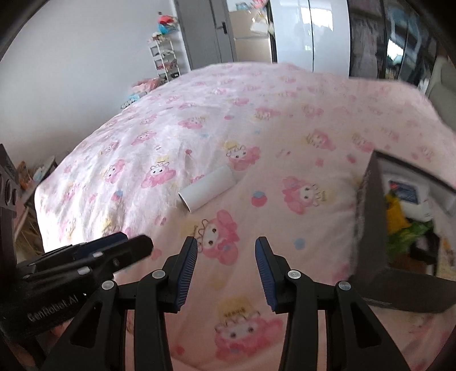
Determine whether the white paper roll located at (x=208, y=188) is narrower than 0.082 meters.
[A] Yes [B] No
[A]
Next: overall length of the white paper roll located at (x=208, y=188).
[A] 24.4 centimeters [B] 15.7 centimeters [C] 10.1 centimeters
[C]
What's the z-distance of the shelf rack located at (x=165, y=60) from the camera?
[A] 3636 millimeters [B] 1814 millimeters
[B]
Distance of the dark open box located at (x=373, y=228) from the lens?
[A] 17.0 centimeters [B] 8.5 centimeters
[A]
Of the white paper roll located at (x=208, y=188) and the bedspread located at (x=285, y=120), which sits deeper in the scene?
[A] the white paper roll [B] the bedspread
[B]
